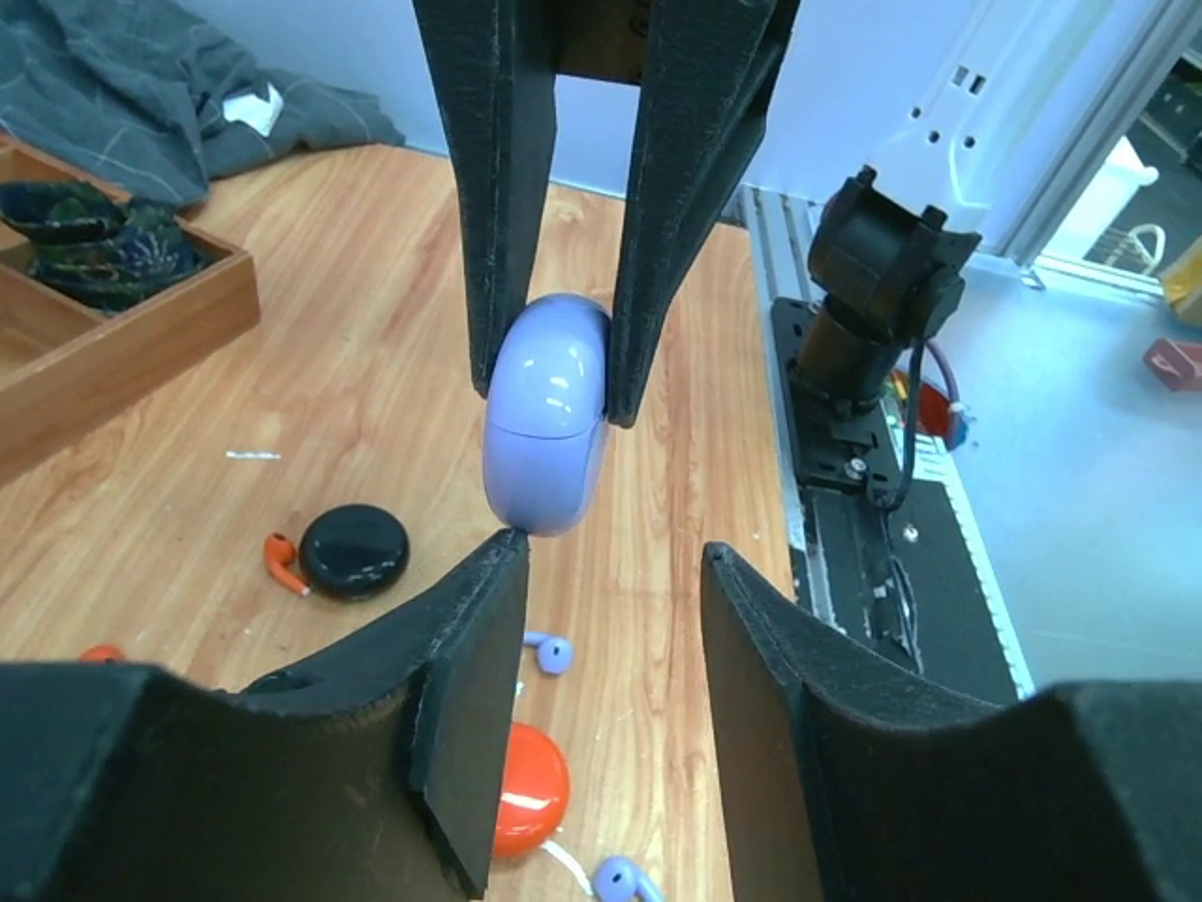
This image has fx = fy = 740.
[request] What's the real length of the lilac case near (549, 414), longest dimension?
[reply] 1.8 inches
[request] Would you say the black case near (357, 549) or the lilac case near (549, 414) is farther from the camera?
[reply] the black case
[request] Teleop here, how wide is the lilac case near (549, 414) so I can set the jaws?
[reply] 0.9 inches
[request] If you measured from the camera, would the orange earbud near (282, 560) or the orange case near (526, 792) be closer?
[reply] the orange case
